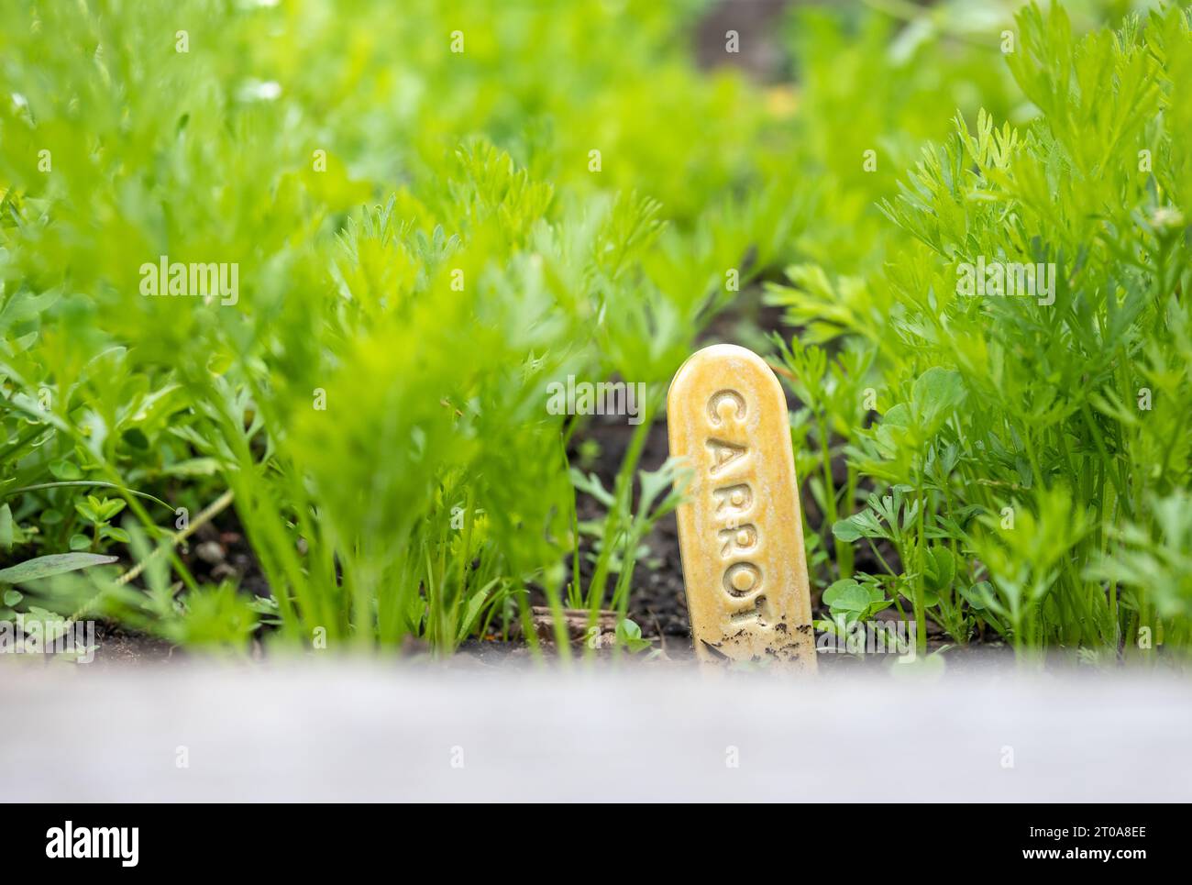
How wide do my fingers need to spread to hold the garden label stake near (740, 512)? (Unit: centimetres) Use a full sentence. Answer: Measured across, the garden label stake near (740, 512) comes to 3.2 cm.
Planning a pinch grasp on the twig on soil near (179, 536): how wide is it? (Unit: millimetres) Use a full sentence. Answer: The physical width of the twig on soil near (179, 536) comes out to 3 mm.
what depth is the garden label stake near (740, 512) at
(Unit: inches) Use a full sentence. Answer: Along the camera's viewing axis, the garden label stake near (740, 512) is 17.5 in out.
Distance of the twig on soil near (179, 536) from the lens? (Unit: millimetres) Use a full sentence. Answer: From the viewpoint of this photo, the twig on soil near (179, 536) is 476 mm away.
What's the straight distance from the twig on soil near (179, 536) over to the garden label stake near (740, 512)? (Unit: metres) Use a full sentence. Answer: In the real scene, the twig on soil near (179, 536) and the garden label stake near (740, 512) are separated by 0.161 m, point to point.
